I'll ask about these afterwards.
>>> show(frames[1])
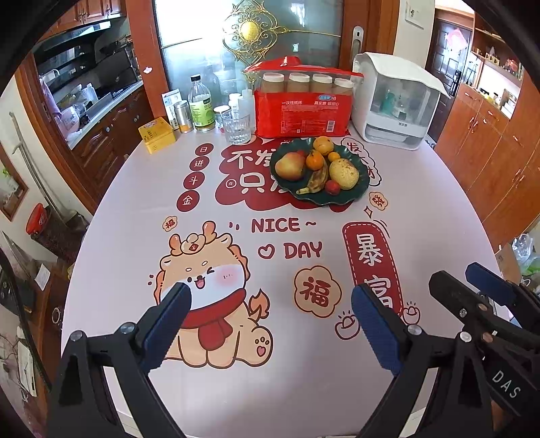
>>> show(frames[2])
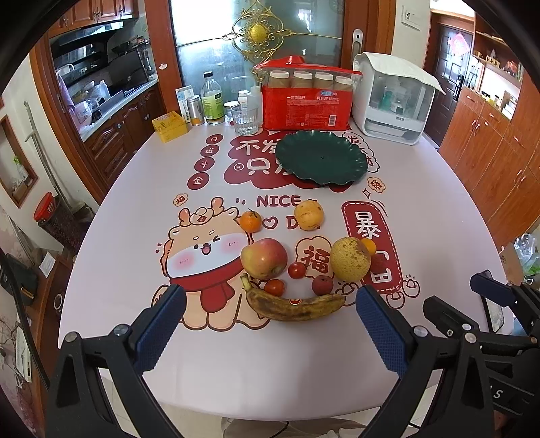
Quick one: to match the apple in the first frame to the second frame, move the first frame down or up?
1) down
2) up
1) down
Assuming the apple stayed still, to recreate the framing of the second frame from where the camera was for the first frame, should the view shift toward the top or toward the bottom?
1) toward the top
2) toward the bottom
1) toward the top
